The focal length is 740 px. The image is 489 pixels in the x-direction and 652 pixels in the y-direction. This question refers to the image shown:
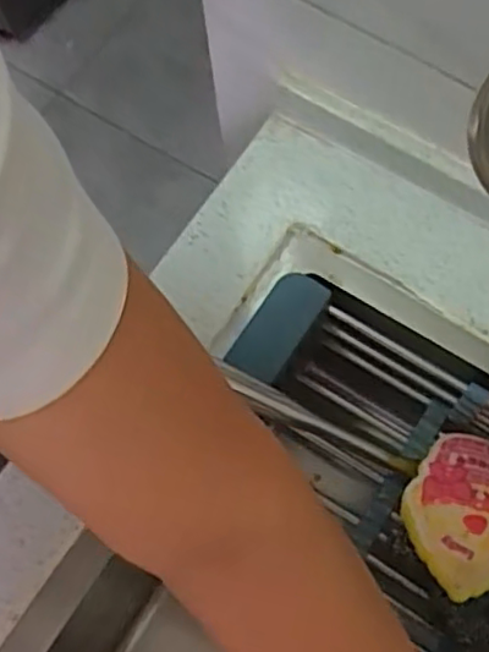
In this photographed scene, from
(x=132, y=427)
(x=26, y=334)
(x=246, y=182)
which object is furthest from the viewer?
(x=246, y=182)

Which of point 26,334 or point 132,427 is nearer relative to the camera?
point 26,334

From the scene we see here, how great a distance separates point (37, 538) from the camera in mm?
471

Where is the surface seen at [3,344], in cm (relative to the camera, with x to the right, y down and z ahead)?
(-6.5, 0.6, 21.1)

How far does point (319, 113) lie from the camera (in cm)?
54.1

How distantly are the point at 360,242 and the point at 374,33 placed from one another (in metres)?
0.138

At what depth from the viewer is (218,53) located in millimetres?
558

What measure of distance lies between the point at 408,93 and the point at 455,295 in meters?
0.138

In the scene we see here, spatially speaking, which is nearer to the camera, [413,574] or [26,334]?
[26,334]

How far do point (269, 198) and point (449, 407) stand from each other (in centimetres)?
20.6

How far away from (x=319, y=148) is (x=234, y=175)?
2.61 inches

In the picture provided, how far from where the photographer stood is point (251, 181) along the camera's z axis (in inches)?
21.91

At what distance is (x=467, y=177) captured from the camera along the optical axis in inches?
20.09

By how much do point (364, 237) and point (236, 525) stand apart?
0.991ft

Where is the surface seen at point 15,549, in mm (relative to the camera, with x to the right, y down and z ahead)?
(-139, 139, 468)

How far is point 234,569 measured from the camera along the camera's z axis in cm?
28.7

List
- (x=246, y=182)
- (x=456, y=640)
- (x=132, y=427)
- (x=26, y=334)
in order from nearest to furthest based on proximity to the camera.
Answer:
(x=26, y=334) < (x=132, y=427) < (x=456, y=640) < (x=246, y=182)

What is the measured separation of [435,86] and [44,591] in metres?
0.395

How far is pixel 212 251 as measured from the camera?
1.747 ft

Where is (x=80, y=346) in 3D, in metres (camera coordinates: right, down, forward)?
(-0.046, 0.006, 0.217)

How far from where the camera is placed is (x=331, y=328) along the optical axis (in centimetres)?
55.5

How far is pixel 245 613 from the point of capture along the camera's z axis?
0.297 meters
